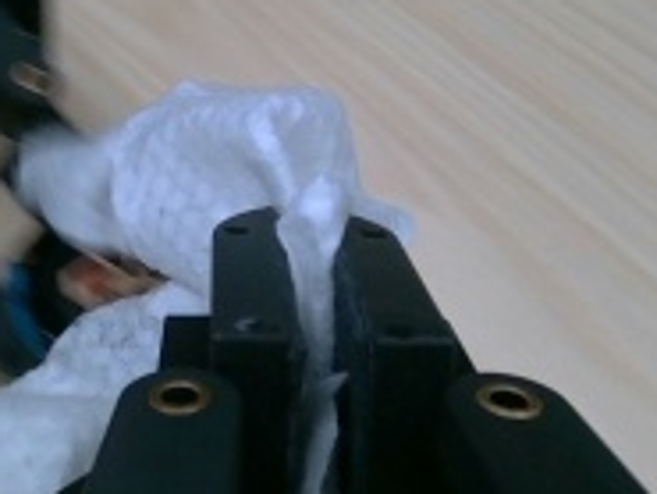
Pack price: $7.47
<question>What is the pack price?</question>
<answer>The pack price is $7.47.</answer>
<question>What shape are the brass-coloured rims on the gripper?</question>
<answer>The brass-coloured rims are round rings.</answer>
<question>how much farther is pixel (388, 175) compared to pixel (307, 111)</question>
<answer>0.117 metres</answer>
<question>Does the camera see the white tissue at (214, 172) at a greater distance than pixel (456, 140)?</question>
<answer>no</answer>
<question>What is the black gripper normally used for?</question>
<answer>It is normally used for grasping and holding objects.</answer>
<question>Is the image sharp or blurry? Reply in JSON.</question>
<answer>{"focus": "blurry"}</answer>
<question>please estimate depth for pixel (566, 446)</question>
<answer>0.066 metres</answer>
